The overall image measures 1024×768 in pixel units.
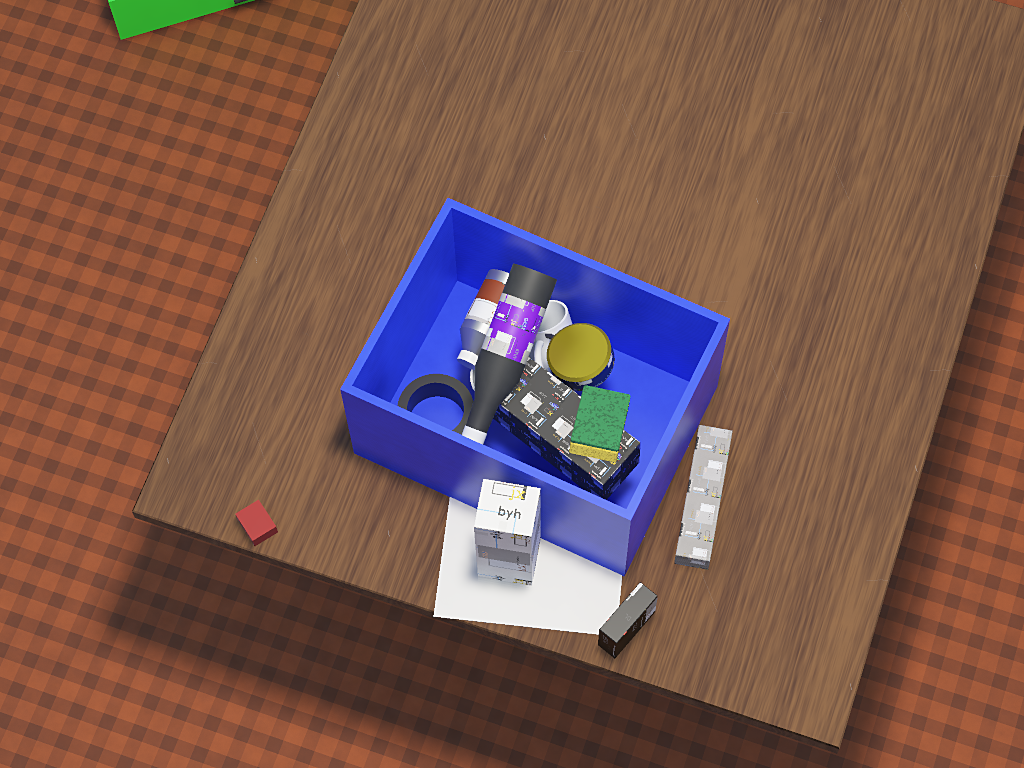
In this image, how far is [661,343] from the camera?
2902 millimetres

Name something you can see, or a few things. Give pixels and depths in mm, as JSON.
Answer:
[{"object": "box", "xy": [551, 430], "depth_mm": 2777}]

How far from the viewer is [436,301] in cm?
297.0

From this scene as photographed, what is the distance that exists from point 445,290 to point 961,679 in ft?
3.537

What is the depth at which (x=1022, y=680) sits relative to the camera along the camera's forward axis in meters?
3.419

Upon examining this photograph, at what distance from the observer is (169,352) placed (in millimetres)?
3658

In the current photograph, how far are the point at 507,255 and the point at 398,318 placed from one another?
6.99 inches

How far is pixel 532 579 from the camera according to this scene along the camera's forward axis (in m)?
2.847

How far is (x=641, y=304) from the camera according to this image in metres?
2.825

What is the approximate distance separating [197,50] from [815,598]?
165.9cm

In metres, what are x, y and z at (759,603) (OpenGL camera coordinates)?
(0.322, -0.286, -2.849)

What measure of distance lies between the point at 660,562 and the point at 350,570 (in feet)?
1.337

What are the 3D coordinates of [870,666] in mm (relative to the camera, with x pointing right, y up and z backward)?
(562, -443, -3431)

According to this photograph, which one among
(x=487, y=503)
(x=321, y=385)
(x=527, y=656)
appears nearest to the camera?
(x=487, y=503)

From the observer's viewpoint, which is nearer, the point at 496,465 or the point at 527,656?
the point at 496,465

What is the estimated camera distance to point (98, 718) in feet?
11.197

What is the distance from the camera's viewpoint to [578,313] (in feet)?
9.650

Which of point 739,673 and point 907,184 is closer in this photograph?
point 739,673
